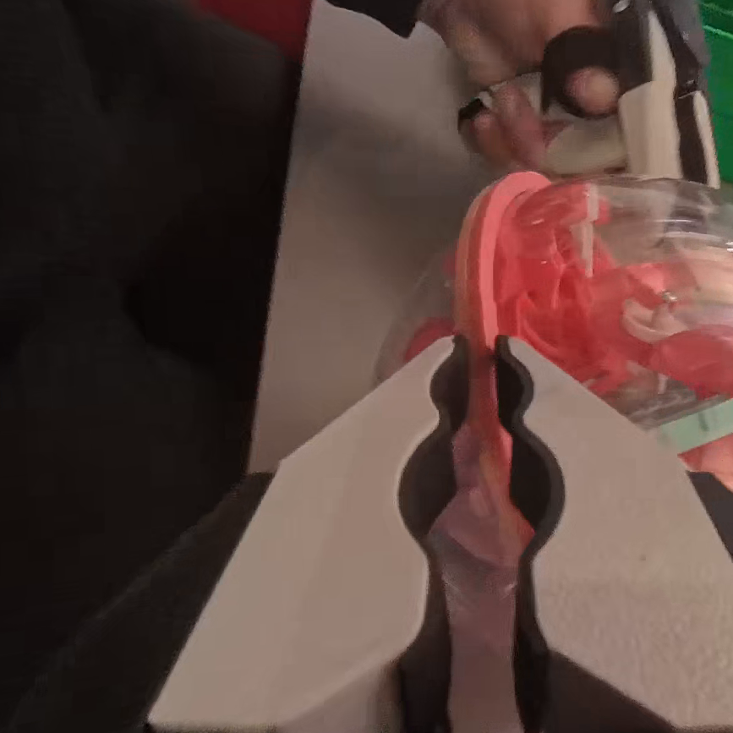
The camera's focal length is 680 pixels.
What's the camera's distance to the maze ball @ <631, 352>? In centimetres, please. Maybe 14.8 centimetres.
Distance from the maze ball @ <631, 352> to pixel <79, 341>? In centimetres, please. approx 22.4 centimetres
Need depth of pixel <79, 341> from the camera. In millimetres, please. It's roughly 295 millimetres from the lens.
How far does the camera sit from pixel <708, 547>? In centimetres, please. Approximately 7.6 centimetres.
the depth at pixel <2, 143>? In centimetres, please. That's 25.6 centimetres.
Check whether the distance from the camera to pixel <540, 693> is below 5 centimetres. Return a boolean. false
